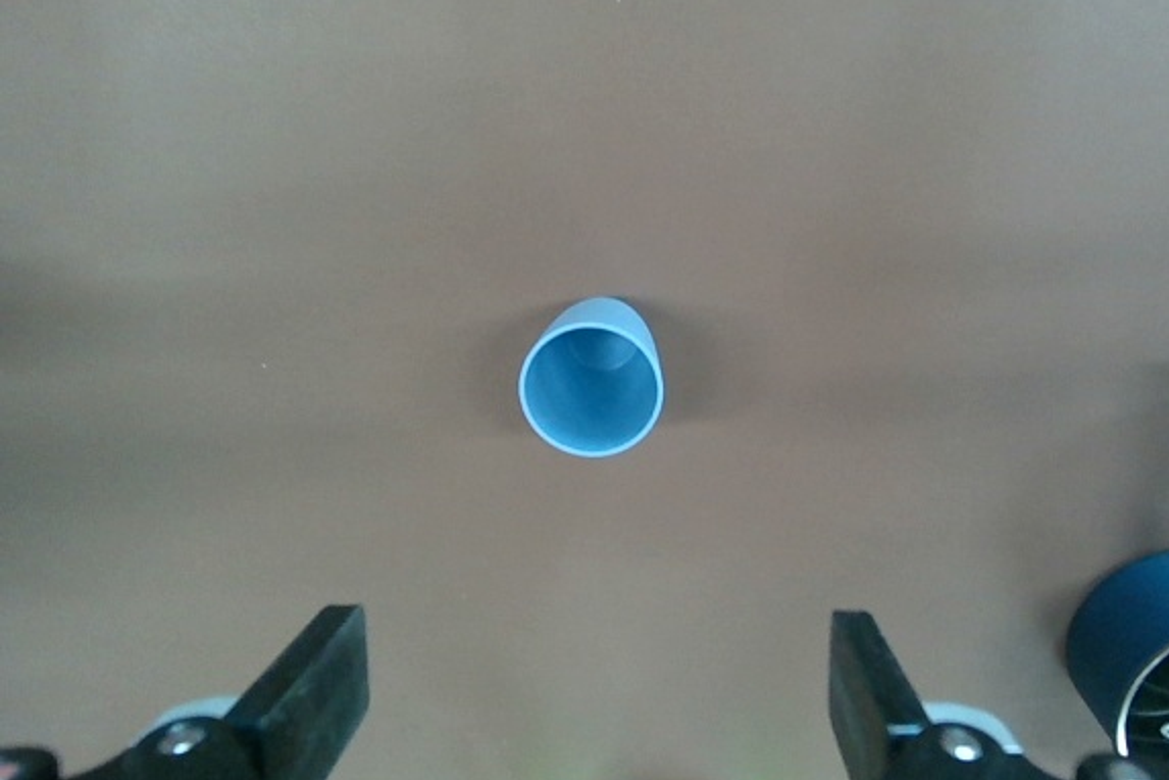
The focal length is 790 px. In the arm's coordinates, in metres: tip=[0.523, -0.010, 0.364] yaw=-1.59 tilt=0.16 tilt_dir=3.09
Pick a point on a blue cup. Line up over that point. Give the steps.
Blue cup: at (592, 374)
Where the gripper would land: (638, 278)
Error right in the image ≈ -0.032 m
Error up in the image ≈ -0.063 m
Image right, in the arm's axes = (cos(yaw), sin(yaw)) = (cos(-1.59), sin(-1.59)) = (-0.019, -1.000)
Image up, in the arm's axes = (-sin(yaw), cos(yaw)) = (1.000, -0.019)
Move = error right × image right + error up × image up = -0.032 × (-0.019, -1.000) + (-0.063) × (1.000, -0.019) = (-0.062, 0.033) m
Goal = tip + move = (0.523, -0.010) + (-0.062, 0.033) = (0.461, 0.023) m
Length of the move = √((-0.062)² + 0.033²) = 0.070 m
Already lined up (within 0.02 m)? 0.070 ≥ 0.02, so no
